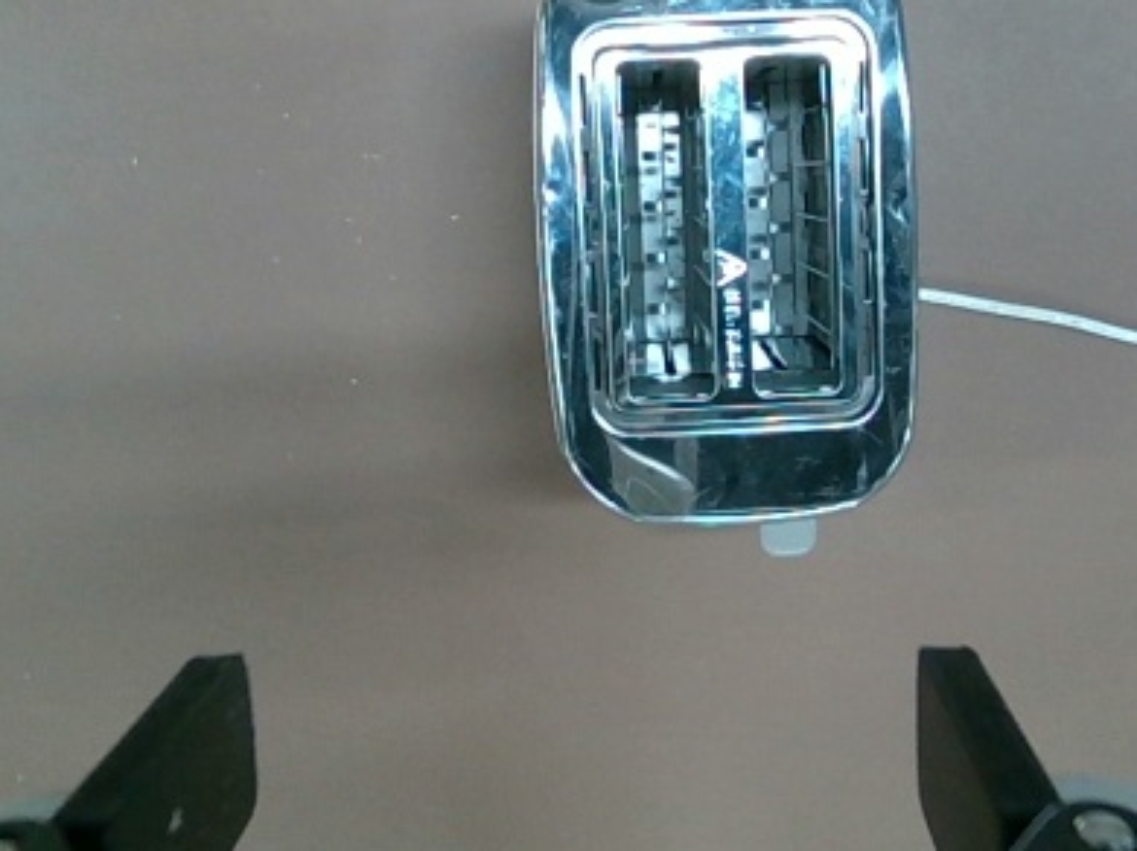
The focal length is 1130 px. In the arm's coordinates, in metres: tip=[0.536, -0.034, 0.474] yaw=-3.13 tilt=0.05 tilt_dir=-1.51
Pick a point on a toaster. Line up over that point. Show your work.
Toaster: pixel (727, 257)
Where the gripper would land: (629, 359)
Error right in the picture ≈ 0.040 m
Error up in the picture ≈ 0.042 m
Picture right, in the arm's axes = (cos(yaw), sin(yaw)) = (cos(-3.13), sin(-3.13)) = (-1.000, -0.012)
Picture up, in the arm's axes = (-sin(yaw), cos(yaw)) = (0.012, -1.000)
Move = error right * picture right + error up * picture up = 0.040 * (-1.000, -0.012) + 0.042 * (0.012, -1.000) = (-0.039, -0.042) m
Goal = tip + move = (0.536, -0.034) + (-0.039, -0.042) = (0.497, -0.076) m
Length of the move = sqrt((-0.039)^2 + (-0.042)^2) = 0.057 m
Lined up before moving (within 0.02 m)? 0.057 >= 0.02, so no
